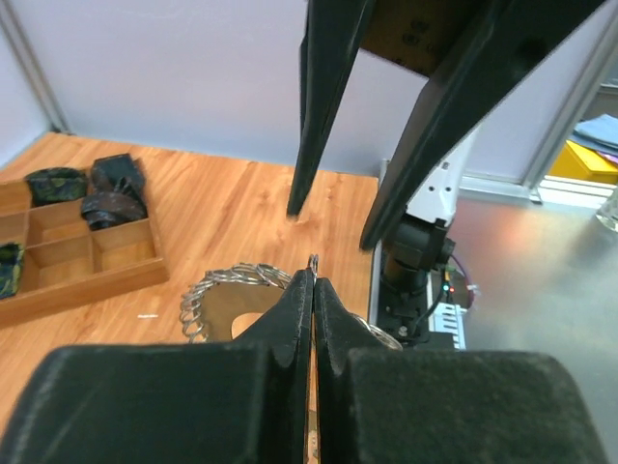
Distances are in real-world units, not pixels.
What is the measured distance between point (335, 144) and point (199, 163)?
10.81 inches

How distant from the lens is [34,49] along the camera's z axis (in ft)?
2.390

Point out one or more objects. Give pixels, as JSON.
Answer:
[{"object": "ring", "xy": [233, 282]}]

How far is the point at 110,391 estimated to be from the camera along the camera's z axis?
3.2cm

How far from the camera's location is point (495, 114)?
26.35 inches

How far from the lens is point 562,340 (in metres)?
0.512

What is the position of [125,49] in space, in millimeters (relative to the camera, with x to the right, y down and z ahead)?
(-356, -348, 699)

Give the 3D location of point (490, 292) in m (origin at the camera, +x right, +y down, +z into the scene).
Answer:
(0.263, 0.085, 0.563)

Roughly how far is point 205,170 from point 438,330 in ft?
1.668

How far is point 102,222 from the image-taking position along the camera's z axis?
0.538 meters

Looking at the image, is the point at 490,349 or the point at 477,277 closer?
the point at 490,349

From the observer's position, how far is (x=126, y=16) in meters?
0.656

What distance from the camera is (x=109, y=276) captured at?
49.6cm

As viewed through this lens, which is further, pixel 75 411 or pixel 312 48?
pixel 312 48

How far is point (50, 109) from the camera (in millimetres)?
802

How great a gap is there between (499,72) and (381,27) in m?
0.058

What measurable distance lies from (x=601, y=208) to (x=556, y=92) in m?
0.234

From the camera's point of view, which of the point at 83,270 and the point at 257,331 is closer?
the point at 257,331
